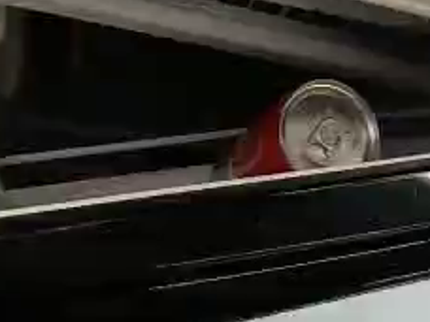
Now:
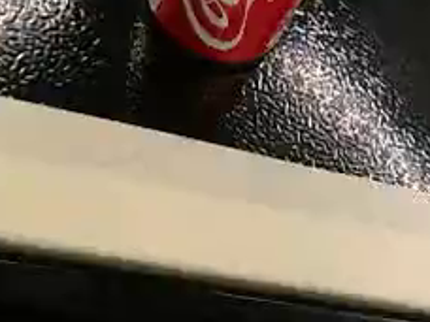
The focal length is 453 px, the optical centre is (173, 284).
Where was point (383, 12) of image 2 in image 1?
out of view
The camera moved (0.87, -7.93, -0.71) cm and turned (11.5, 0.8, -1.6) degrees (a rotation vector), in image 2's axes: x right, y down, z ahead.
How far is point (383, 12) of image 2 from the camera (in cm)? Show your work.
In image 1: out of view, so can't triangulate
Depth ~ 23.6 cm
